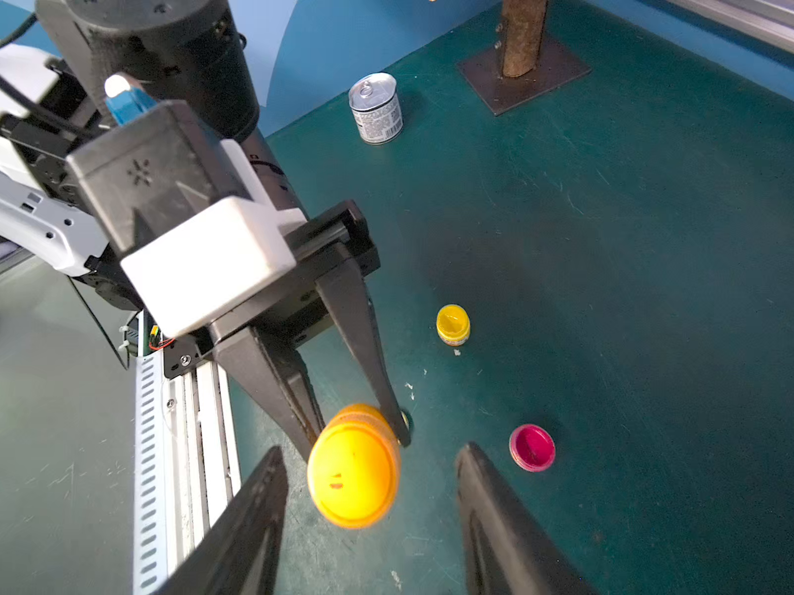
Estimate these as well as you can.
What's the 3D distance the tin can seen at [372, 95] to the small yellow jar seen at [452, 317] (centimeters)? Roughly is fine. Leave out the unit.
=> 34
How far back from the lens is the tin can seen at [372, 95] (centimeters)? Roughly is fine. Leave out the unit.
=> 50
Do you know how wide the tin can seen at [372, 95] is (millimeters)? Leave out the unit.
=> 70
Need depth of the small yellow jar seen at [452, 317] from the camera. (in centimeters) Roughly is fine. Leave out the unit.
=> 35
